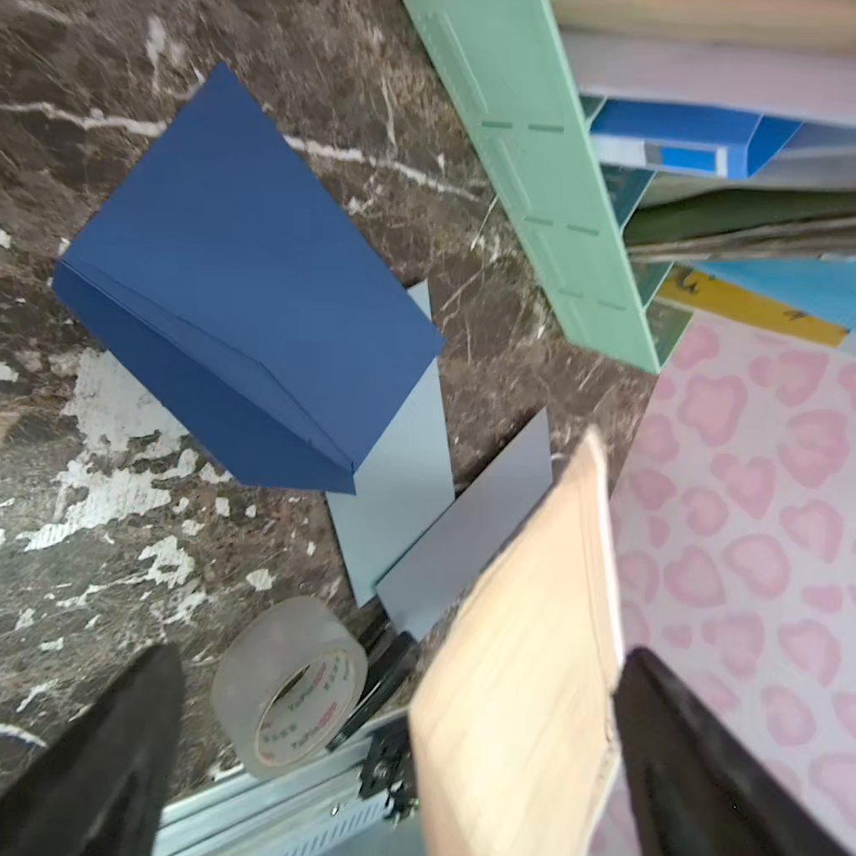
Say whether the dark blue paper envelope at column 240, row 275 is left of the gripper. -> yes
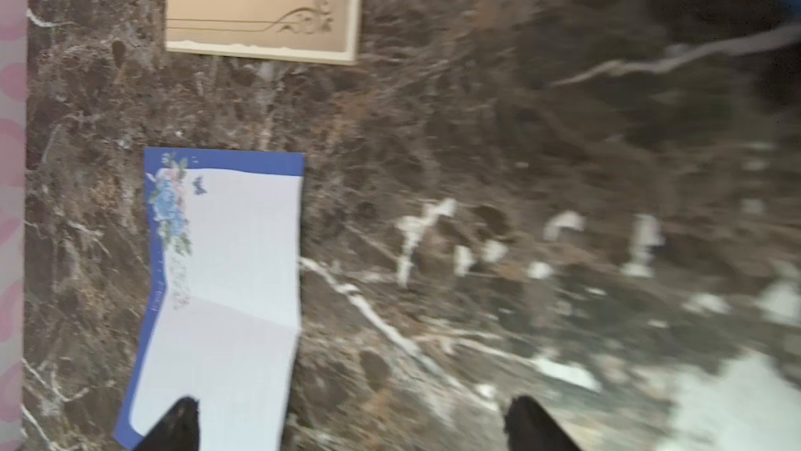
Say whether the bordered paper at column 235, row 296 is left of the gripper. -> yes
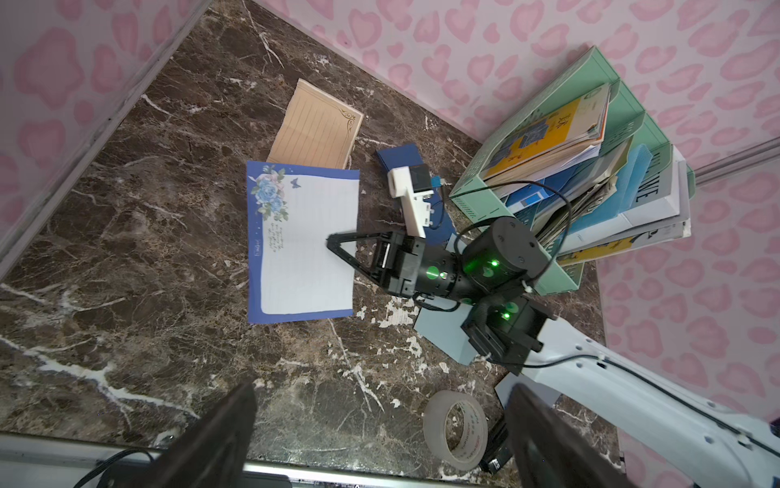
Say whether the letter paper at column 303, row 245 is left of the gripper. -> yes
